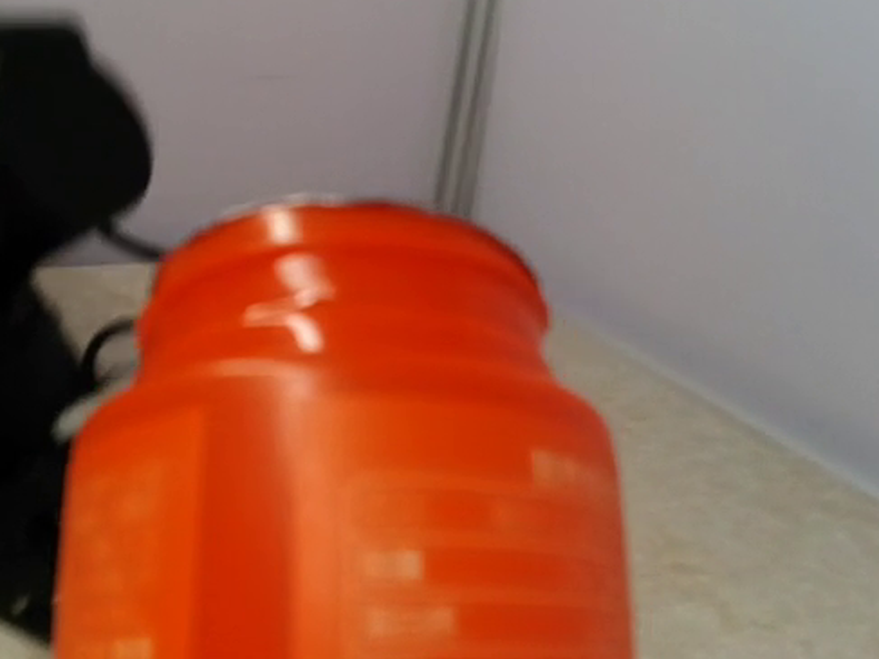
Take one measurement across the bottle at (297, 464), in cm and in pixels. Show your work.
Actual size ≈ 4.6 cm
Opposite edges: (71, 464), (614, 464)
Size in the image = 614 − 71 = 543 px
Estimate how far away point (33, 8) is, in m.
0.77
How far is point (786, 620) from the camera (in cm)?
45.1
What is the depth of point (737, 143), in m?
0.74
